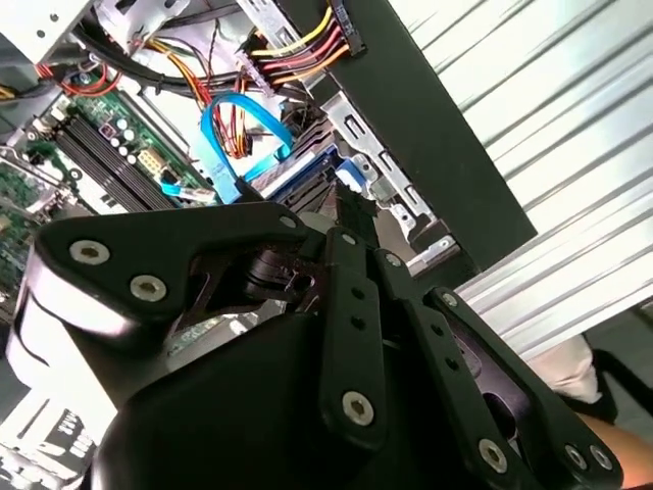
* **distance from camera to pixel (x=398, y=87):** 0.179 meters
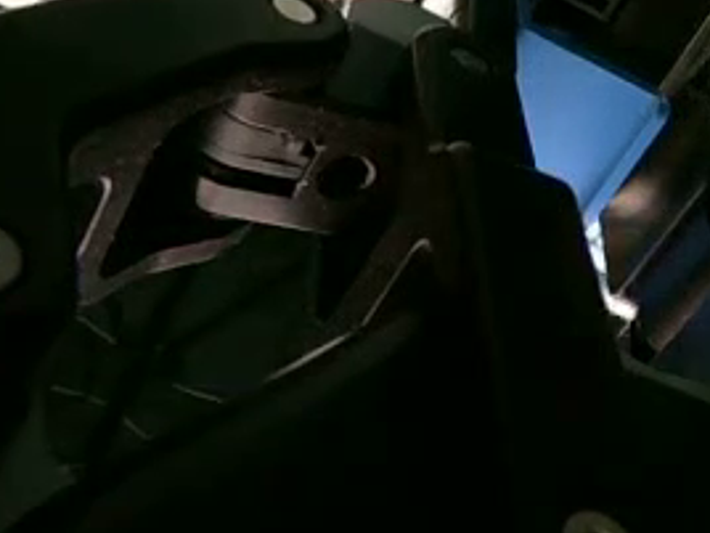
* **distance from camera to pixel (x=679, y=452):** 0.081 meters
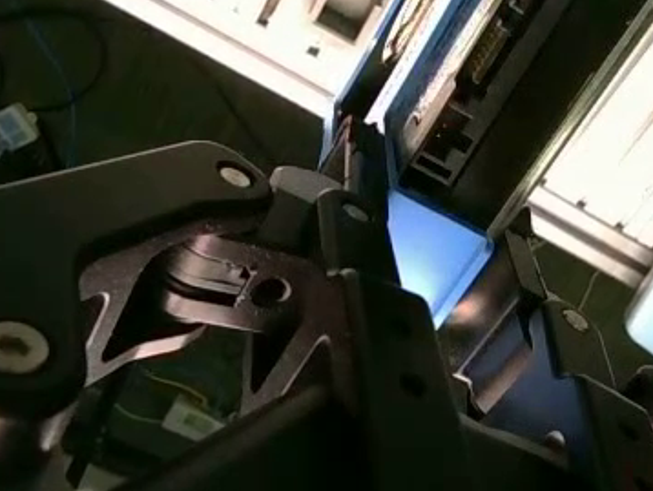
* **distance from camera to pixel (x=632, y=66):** 0.501 meters
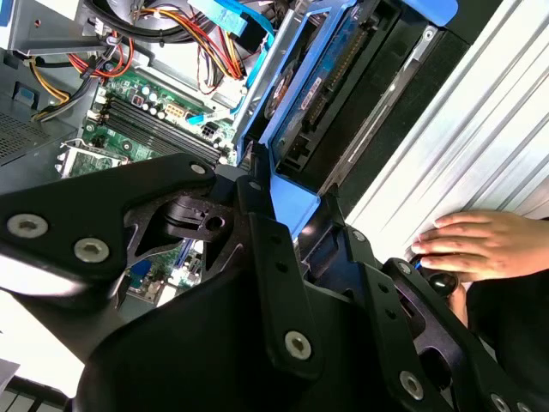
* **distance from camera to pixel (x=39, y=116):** 0.360 meters
